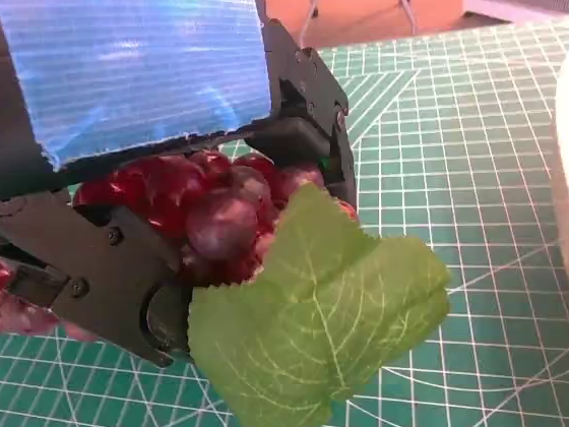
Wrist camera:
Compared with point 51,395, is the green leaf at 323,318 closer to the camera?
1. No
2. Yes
2
